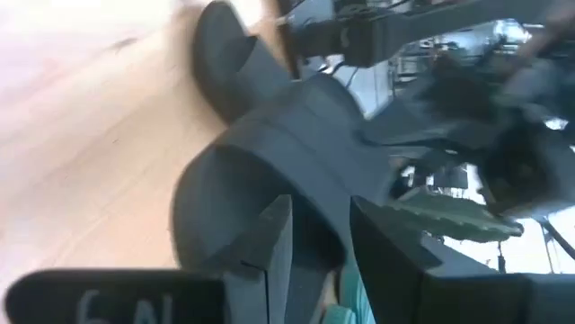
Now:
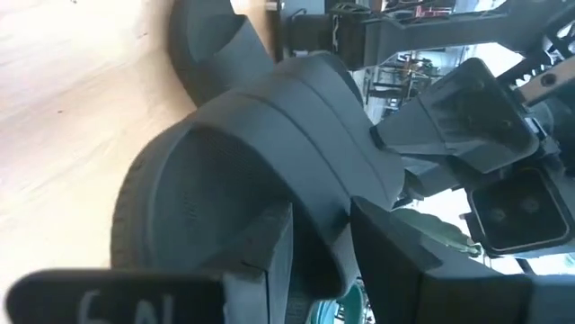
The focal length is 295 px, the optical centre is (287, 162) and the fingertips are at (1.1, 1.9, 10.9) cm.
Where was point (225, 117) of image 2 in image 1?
[242, 139]
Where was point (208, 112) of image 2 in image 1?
[229, 137]
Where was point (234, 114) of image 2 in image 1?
[249, 137]
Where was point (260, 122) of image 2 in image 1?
[268, 140]
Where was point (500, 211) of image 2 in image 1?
[503, 180]
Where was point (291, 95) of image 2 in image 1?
[292, 115]
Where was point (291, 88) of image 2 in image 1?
[292, 109]
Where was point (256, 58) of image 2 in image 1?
[272, 71]
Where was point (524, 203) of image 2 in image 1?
[521, 171]
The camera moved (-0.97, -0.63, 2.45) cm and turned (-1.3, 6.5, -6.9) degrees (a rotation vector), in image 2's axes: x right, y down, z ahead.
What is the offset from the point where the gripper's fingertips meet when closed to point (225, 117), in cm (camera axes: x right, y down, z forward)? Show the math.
Same point in image 1: (242, 139)
Lens distortion: too large to triangulate
Depth by eye ≈ 10.7 cm
Right of the camera = (x - centre x) · depth / focal length = (225 - 287) · 10.7 / 295 = -2.2 cm
Down from the camera = (y - centre y) · depth / focal length = (117 - 162) · 10.7 / 295 = -1.6 cm
Offset = (right, down, depth) - fingertips = (-2.2, -1.6, 10.7) - (1.1, 1.9, 10.9) = (-3.3, -3.5, -0.2) cm
Would the fingertips close on that exact spot? no
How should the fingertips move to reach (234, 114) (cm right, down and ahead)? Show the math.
Same point in image 1: (249, 137)
Lens distortion: too large to triangulate
Depth by eye ≈ 10.8 cm
Right of the camera = (x - centre x) · depth / focal length = (234 - 287) · 10.8 / 295 = -1.9 cm
Down from the camera = (y - centre y) · depth / focal length = (114 - 162) · 10.8 / 295 = -1.8 cm
Offset = (right, down, depth) - fingertips = (-1.9, -1.8, 10.8) - (1.1, 1.9, 10.9) = (-3.0, -3.7, -0.1) cm
Would the fingertips close on that exact spot? no
